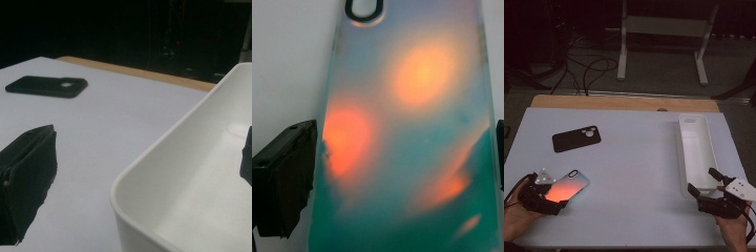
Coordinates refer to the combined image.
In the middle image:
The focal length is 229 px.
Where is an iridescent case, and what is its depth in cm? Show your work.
Location: (409, 130)
Edges: (323, 126), (493, 126)
Size in the image = 493 - 323 = 170 px
Physical size ≈ 7.0 cm
Distance = focal length · physical size / size in the image = 229 · 7.0 / 170 = 9.4 cm
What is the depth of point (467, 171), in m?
0.09
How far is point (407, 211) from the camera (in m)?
0.08
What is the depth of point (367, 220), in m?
0.08
